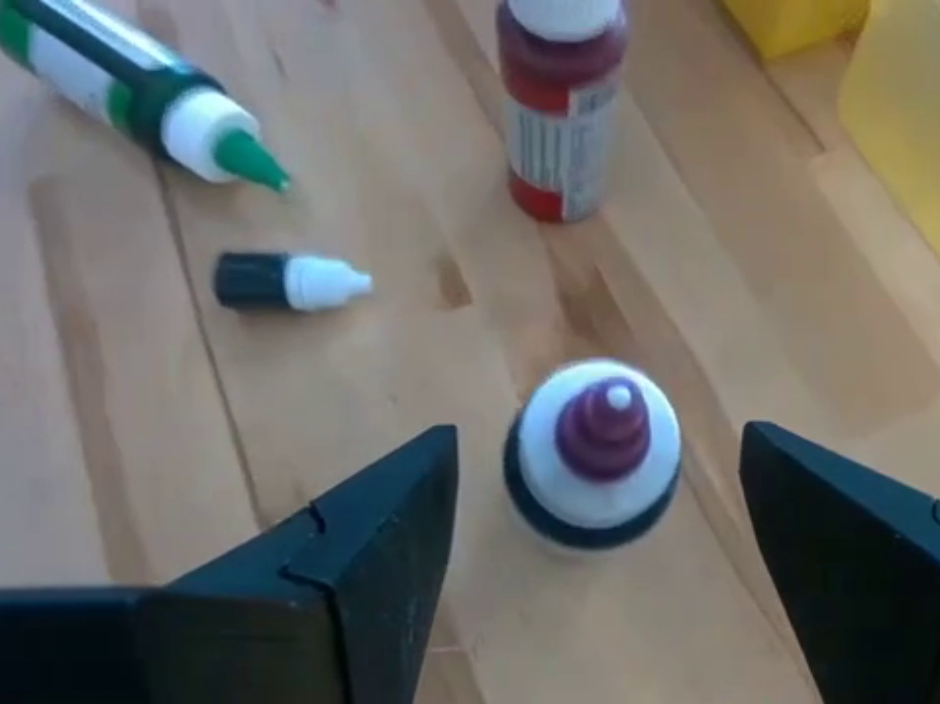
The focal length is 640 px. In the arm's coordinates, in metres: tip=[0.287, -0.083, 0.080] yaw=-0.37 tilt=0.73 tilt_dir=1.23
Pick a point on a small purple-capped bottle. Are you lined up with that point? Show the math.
Small purple-capped bottle: at (595, 450)
Going straight down, the gripper lands at: (613, 456)
Offset right in the image ~ -0.004 m
Offset up in the image ~ -0.001 m
Image right, in the arm's axes = (cos(yaw), sin(yaw)) = (cos(-0.37), sin(-0.37)) = (0.932, -0.362)
Image up, in the arm's axes = (-sin(yaw), cos(yaw)) = (0.362, 0.932)
Move = offset right * image right + offset up * image up = -0.004 * (0.932, -0.362) + (-0.001) * (0.362, 0.932) = (-0.004, 0.001) m
Goal = tip + move = (0.287, -0.083) + (-0.004, 0.001) = (0.283, -0.082) m
Distance to move = sqrt((-0.004)**2 + 0.001**2) = 0.004 m
Lined up (within 0.02 m)? 0.004 < 0.02, so yes
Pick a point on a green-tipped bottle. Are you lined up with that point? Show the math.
Green-tipped bottle: at (126, 89)
Going straight down, the gripper lands at: (613, 456)
Offset right in the image ~ -0.150 m
Offset up in the image ~ 0.130 m
Image right, in the arm's axes = (cos(yaw), sin(yaw)) = (cos(-0.37), sin(-0.37)) = (0.932, -0.362)
Image up, in the arm's axes = (-sin(yaw), cos(yaw)) = (0.362, 0.932)
Move = offset right * image right + offset up * image up = -0.150 * (0.932, -0.362) + 0.130 * (0.362, 0.932) = (-0.093, 0.175) m
Goal = tip + move = (0.287, -0.083) + (-0.093, 0.175) = (0.194, 0.092) m
Distance to move = sqrt((-0.093)**2 + 0.175**2) = 0.198 m
Lined up (within 0.02 m)? 0.198 >= 0.02, so no
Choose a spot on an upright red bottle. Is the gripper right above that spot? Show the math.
Upright red bottle: at (562, 99)
Going straight down, the gripper lands at: (613, 456)
Offset right in the image ~ -0.008 m
Offset up in the image ~ 0.099 m
Image right, in the arm's axes = (cos(yaw), sin(yaw)) = (cos(-0.37), sin(-0.37)) = (0.932, -0.362)
Image up, in the arm's axes = (-sin(yaw), cos(yaw)) = (0.362, 0.932)
Move = offset right * image right + offset up * image up = -0.008 * (0.932, -0.362) + 0.099 * (0.362, 0.932) = (0.028, 0.095) m
Goal = tip + move = (0.287, -0.083) + (0.028, 0.095) = (0.315, 0.012) m
Distance to move = sqrt(0.028**2 + 0.095**2) = 0.099 m
Lined up (within 0.02 m)? 0.099 >= 0.02, so no
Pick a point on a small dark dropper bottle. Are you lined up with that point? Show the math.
Small dark dropper bottle: at (293, 281)
Going straight down, the gripper lands at: (613, 456)
Offset right in the image ~ -0.095 m
Offset up in the image ~ 0.070 m
Image right, in the arm's axes = (cos(yaw), sin(yaw)) = (cos(-0.37), sin(-0.37)) = (0.932, -0.362)
Image up, in the arm's axes = (-sin(yaw), cos(yaw)) = (0.362, 0.932)
Move = offset right * image right + offset up * image up = -0.095 * (0.932, -0.362) + 0.070 * (0.362, 0.932) = (-0.063, 0.100) m
Goal = tip + move = (0.287, -0.083) + (-0.063, 0.100) = (0.224, 0.017) m
Distance to move = sqrt((-0.063)**2 + 0.100**2) = 0.118 m
Lined up (within 0.02 m)? 0.118 >= 0.02, so no
